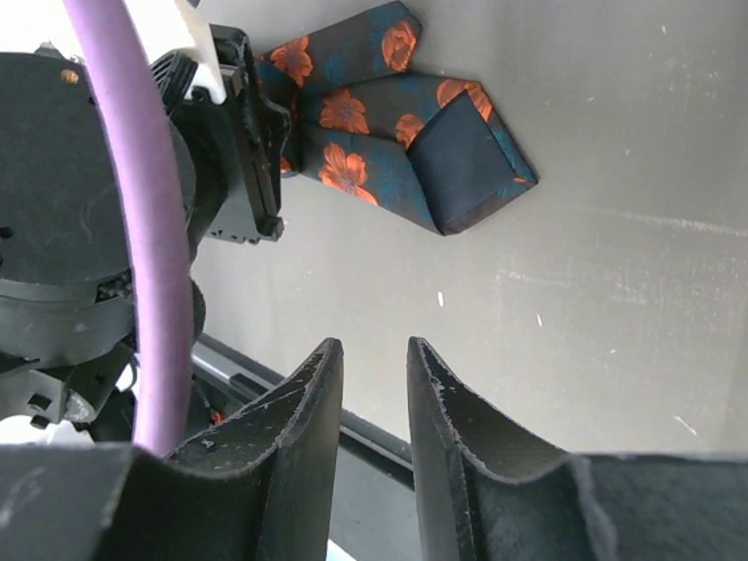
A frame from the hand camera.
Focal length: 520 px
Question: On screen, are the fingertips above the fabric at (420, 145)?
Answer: No.

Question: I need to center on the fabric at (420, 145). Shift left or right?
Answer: Right, that's it.

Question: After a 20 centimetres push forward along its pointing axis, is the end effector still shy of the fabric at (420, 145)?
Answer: No

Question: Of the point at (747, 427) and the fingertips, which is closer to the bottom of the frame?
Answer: The point at (747, 427) is closer to the bottom edge than the fingertips.

